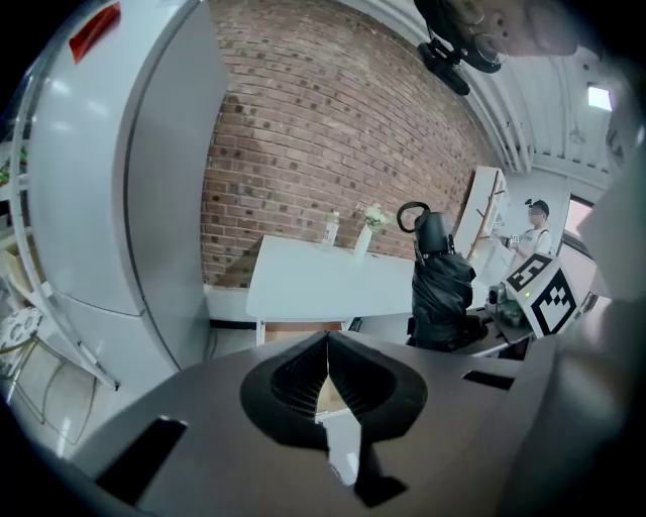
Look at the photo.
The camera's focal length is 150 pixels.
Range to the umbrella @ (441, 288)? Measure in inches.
5.3
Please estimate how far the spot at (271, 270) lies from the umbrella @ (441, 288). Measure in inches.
19.5
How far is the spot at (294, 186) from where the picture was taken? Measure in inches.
30.0
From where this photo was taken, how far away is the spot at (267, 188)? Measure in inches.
28.6
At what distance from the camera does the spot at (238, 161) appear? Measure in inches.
24.3
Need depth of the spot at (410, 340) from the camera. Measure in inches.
6.5
